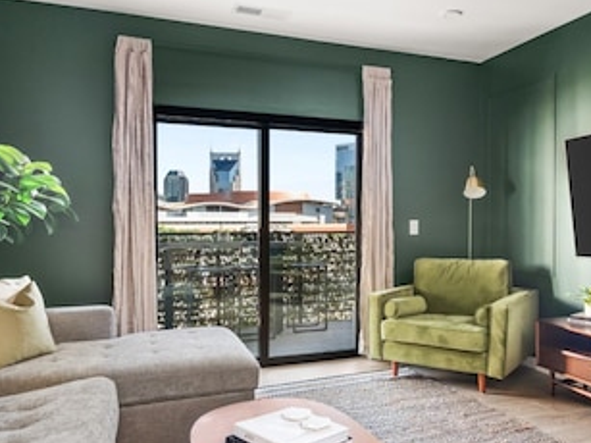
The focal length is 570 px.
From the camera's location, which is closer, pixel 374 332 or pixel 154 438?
pixel 154 438

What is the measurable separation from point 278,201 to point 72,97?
1610 millimetres

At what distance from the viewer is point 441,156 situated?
16.3ft

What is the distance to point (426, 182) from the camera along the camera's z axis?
4.94 meters

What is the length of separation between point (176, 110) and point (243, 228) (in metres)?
1.01

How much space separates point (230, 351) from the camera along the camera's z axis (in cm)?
307

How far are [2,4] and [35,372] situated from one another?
2.59m

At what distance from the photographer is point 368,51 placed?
4.80m

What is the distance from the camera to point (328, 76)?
4.70 m

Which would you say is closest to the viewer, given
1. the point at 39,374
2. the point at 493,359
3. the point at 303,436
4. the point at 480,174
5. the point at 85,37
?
the point at 303,436

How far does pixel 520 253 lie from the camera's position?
14.8ft

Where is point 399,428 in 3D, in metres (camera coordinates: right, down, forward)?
(0.59, 1.14, 3.12)

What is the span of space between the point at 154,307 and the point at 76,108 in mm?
1485

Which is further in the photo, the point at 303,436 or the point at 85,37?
the point at 85,37

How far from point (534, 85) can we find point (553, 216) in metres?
1.07

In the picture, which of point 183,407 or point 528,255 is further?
point 528,255

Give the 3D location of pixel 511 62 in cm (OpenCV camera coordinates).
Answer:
(184, -135, 463)

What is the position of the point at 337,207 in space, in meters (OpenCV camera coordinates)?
(0.38, -0.12, 4.86)

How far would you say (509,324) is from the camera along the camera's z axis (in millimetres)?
3604

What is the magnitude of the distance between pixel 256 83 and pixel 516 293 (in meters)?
2.54

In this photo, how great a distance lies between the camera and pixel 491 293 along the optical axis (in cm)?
422

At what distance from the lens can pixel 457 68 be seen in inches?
198

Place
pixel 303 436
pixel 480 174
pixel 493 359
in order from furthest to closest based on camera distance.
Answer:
pixel 480 174, pixel 493 359, pixel 303 436
